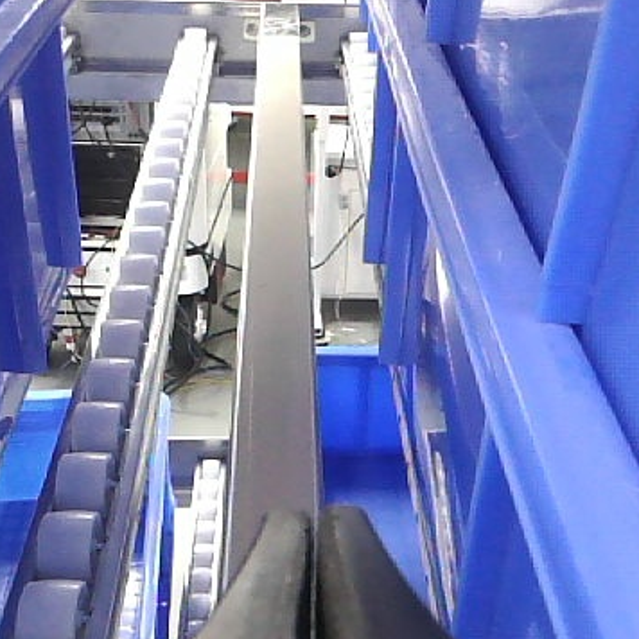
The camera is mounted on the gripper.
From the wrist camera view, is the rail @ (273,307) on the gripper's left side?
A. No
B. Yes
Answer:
B.
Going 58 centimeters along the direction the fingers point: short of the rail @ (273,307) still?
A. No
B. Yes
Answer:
A.
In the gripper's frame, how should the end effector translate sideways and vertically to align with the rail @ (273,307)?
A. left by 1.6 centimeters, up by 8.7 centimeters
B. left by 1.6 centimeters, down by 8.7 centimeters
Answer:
B.
